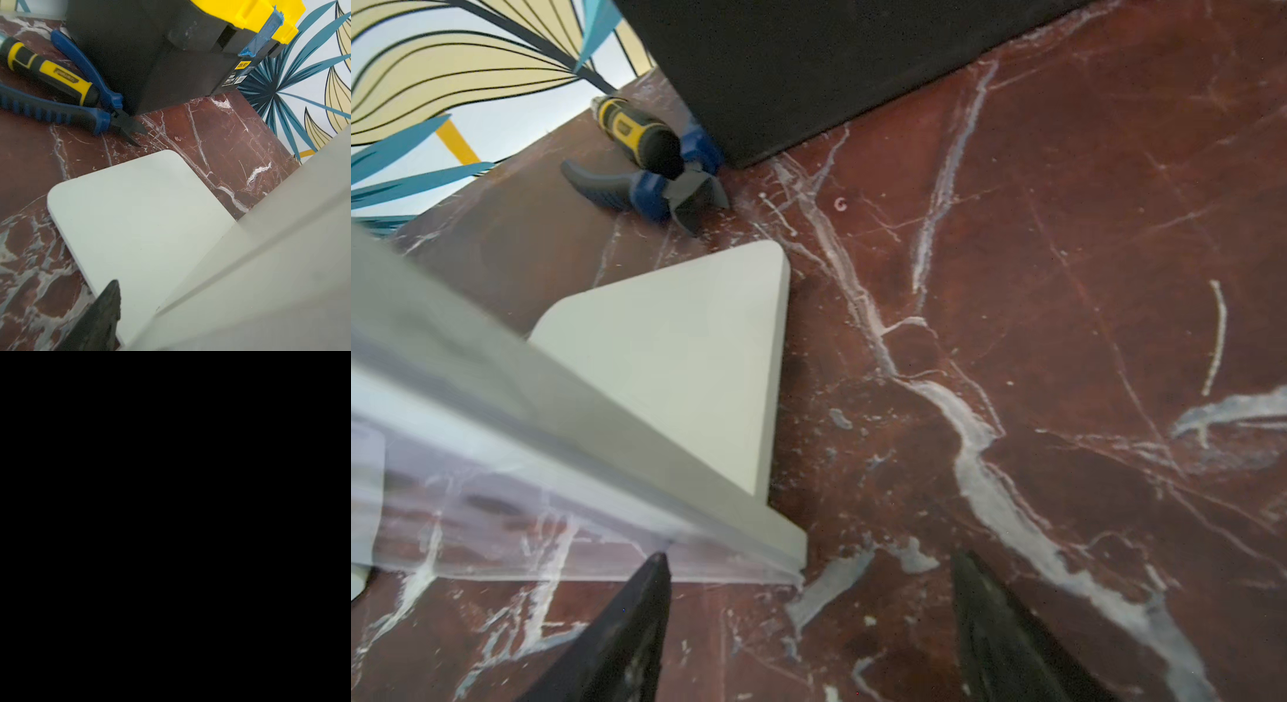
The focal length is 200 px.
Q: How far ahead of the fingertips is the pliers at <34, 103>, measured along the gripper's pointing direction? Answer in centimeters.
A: 11.0 centimeters
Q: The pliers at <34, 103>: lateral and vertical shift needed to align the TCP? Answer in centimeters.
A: left 12.1 centimeters, up 6.4 centimeters
